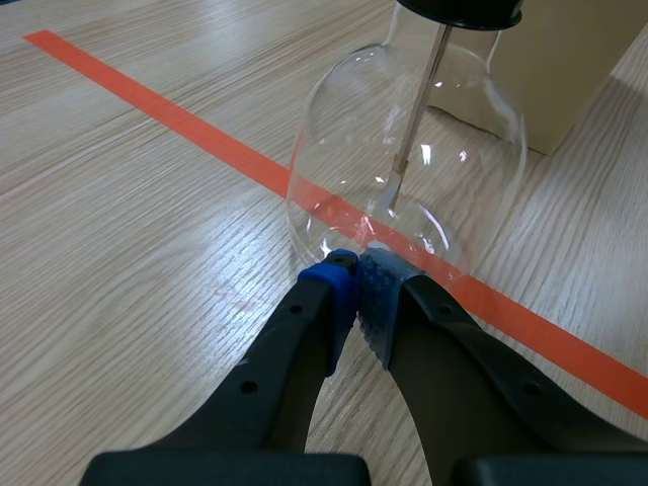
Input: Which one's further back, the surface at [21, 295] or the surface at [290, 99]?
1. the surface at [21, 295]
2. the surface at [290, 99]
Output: 2
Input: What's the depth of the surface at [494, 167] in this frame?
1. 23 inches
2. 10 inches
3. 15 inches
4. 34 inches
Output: 2
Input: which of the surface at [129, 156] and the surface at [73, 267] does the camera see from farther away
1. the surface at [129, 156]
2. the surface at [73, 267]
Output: 1
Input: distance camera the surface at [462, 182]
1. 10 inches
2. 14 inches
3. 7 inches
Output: 1
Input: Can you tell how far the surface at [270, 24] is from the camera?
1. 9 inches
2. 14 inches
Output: 2
